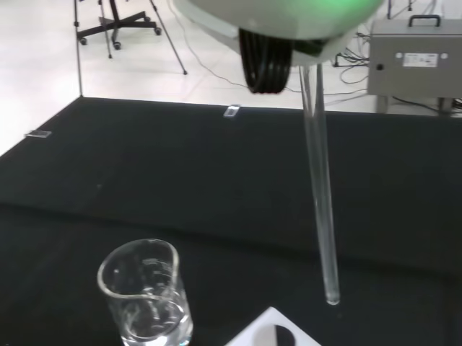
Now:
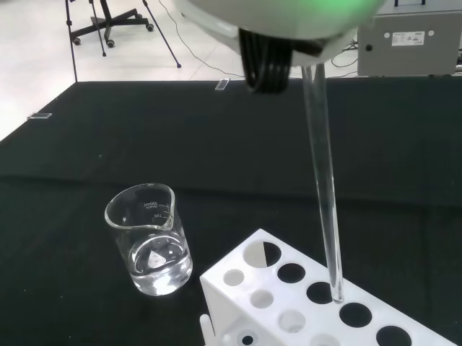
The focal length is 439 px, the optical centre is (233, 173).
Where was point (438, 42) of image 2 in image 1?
[452, 65]
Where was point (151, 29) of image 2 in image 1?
[158, 33]
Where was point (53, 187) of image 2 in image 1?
[46, 218]
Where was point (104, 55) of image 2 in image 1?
[110, 57]
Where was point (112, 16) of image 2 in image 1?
[121, 17]
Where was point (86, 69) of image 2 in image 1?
[92, 70]
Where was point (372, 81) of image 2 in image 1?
[391, 117]
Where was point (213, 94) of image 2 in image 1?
[221, 120]
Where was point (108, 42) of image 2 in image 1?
[115, 44]
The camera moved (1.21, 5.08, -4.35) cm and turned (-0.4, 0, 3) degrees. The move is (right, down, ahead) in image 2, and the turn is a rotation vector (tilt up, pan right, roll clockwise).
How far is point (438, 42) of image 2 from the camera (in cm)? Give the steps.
In image 1: (452, 65)
Lens distortion: small
Corrected for the turn = (452, 65) rotated by (0.4, 0, -3) degrees = (446, 50)
Shift in x = 446 - 438 = 8 px, too small to triangulate
Depth by eye ~ 202.5 cm
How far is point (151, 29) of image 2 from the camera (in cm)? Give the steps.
In image 1: (158, 33)
Lens distortion: small
Corrected for the turn = (158, 33) rotated by (0.4, 0, -3) degrees = (151, 34)
Shift in y = 34 - 29 = 5 px, too small to triangulate
Depth by eye ~ 362.4 cm
